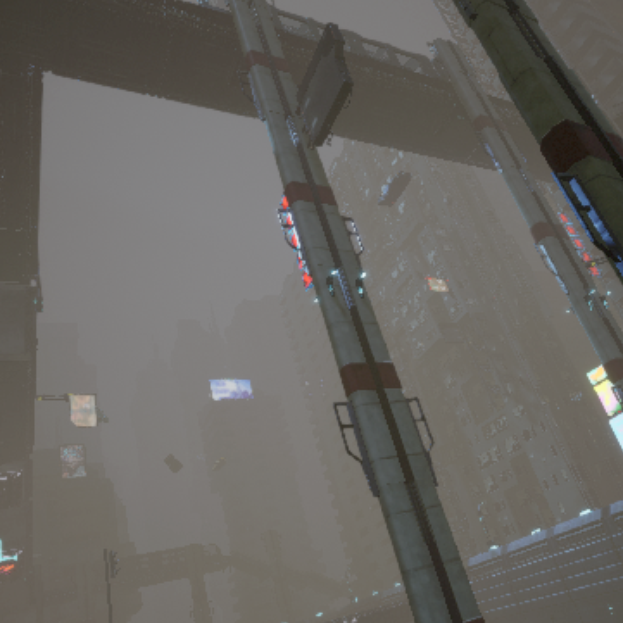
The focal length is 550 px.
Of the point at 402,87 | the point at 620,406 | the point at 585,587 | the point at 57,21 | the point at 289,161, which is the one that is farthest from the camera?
the point at 585,587

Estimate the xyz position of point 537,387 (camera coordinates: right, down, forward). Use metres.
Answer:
(27.07, 9.21, 63.94)

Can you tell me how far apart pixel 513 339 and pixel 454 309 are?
838cm

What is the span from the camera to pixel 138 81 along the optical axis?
3345 centimetres

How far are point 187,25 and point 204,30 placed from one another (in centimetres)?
93

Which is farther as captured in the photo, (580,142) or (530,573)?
(530,573)

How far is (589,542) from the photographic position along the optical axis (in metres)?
41.1

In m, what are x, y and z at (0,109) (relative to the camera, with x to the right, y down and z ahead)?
(-17.09, -10.98, 32.65)

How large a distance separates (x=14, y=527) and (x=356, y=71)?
68102 millimetres

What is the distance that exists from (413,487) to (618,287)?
44126 mm

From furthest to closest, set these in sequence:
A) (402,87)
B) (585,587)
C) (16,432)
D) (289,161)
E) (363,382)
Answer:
(16,432), (585,587), (402,87), (289,161), (363,382)

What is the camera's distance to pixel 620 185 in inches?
449

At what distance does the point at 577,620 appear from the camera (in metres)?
41.3

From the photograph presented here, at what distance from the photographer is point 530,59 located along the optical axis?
13.3 m

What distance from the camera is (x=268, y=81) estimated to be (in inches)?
1104

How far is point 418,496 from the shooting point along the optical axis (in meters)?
17.4

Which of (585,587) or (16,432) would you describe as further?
(16,432)

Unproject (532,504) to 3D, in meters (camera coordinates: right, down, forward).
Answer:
(27.12, 23.73, 64.29)

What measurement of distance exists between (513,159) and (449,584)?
26.8 m

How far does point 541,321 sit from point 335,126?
46.2 metres

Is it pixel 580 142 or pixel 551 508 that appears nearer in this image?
pixel 580 142

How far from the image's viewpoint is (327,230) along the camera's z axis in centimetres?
2330

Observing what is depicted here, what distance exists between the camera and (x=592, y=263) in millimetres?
30811
